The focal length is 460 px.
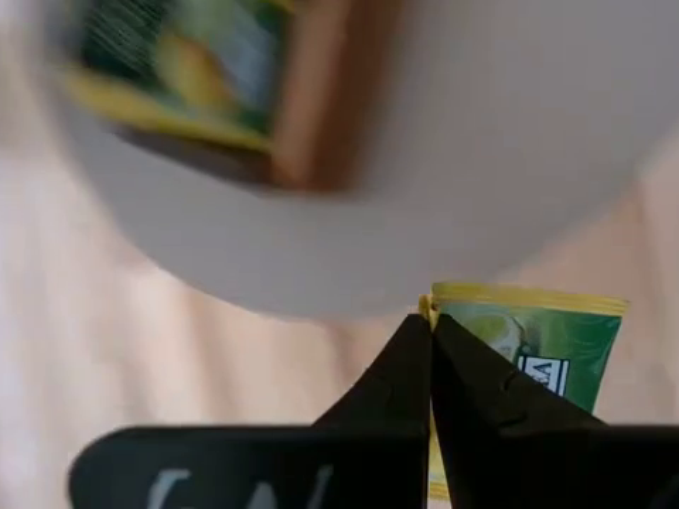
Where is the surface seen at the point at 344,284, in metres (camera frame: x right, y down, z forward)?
(0.003, 0.014, 0.210)

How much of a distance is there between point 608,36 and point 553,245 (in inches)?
3.01

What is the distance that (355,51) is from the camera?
7.60 inches

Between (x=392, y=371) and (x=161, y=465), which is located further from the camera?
(x=392, y=371)

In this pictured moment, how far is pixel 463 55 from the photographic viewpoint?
0.575 ft

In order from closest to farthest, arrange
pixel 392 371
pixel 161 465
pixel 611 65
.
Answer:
pixel 161 465, pixel 392 371, pixel 611 65

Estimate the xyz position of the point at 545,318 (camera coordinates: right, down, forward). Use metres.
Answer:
(0.049, 0.015, 0.104)

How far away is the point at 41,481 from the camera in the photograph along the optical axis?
331 mm

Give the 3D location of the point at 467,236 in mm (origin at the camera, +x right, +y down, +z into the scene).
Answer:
(52, -7, 182)

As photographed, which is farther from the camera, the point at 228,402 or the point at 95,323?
the point at 95,323

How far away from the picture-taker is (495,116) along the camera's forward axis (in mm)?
172

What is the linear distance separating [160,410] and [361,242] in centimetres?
16.3

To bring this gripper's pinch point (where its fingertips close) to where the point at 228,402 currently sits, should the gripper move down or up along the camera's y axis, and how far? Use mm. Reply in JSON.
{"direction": "down", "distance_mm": 58}

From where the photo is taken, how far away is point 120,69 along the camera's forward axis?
0.17 meters

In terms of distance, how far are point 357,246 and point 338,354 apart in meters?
0.05

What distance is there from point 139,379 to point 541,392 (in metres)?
0.26

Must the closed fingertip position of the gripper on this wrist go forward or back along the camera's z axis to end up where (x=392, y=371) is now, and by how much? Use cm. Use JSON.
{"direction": "back", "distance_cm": 3.4}

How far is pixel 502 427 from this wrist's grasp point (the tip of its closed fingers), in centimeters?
5.1

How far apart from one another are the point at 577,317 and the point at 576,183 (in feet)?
0.25

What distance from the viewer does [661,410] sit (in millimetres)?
157

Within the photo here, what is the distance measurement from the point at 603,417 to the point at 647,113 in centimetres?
11.4

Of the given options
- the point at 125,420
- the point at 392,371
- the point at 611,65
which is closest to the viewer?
the point at 392,371

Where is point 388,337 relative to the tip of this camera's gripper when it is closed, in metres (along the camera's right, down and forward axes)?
(0.000, 0.017, 0.096)

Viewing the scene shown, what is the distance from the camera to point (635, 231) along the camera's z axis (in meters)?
0.15

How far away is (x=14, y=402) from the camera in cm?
33.4

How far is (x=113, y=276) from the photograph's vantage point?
0.28m
